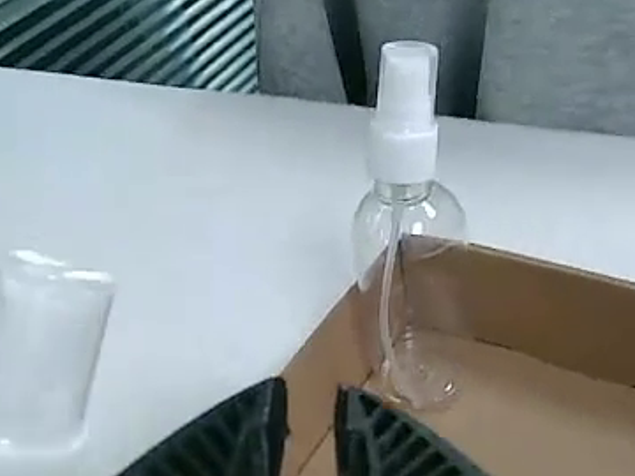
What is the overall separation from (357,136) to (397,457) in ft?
1.353

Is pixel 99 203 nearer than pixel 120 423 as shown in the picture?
No

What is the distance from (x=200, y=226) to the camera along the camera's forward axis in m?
0.461

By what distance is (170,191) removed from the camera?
0.495 m

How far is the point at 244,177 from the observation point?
49.6 cm

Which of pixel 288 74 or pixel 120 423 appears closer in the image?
pixel 120 423

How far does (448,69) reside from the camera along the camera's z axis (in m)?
0.514

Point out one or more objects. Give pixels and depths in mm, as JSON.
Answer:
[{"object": "box", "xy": [611, 439], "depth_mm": 305}]

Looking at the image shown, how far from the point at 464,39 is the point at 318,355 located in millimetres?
263

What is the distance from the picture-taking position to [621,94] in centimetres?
44.8

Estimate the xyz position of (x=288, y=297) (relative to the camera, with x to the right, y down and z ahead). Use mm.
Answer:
(-15, 30, 401)

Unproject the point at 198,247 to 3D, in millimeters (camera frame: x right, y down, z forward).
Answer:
(-66, 6, 445)

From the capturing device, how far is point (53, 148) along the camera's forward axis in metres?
0.555

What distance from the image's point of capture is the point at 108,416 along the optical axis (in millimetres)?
354

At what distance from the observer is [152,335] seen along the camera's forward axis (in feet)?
1.291

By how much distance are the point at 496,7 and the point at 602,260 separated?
0.160 meters

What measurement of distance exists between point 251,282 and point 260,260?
1.9 cm

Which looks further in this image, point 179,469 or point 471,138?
point 471,138
